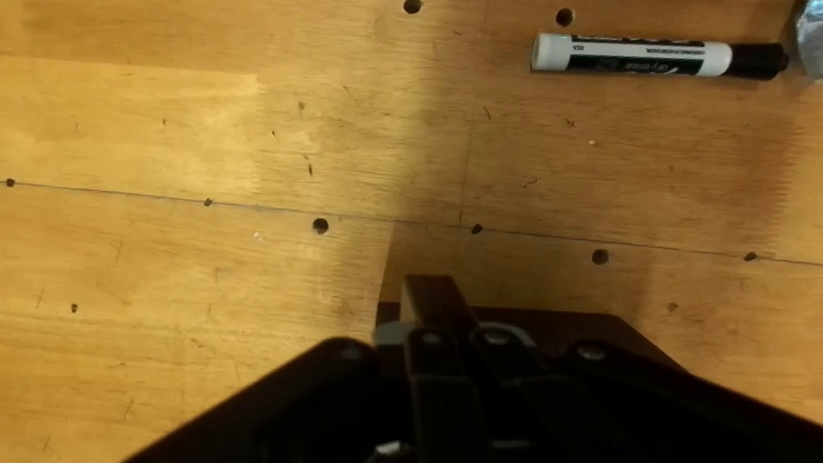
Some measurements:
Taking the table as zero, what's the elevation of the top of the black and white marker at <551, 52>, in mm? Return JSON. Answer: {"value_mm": 18}
